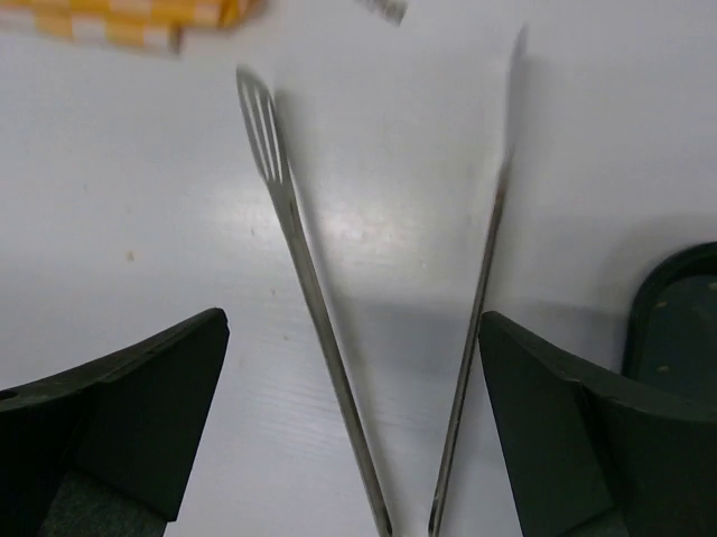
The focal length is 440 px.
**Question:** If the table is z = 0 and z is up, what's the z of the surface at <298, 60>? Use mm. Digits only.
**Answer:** 0

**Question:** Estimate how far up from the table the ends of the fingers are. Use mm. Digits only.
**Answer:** 87

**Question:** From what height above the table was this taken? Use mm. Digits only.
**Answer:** 232

